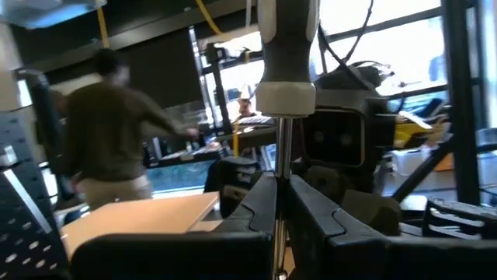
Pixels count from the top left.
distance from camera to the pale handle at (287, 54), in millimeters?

95 millimeters

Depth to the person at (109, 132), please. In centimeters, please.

155 centimeters

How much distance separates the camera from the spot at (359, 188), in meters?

0.18 meters

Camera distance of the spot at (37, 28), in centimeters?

356 centimeters

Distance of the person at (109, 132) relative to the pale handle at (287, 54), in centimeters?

171 centimeters

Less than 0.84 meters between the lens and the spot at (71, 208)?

no

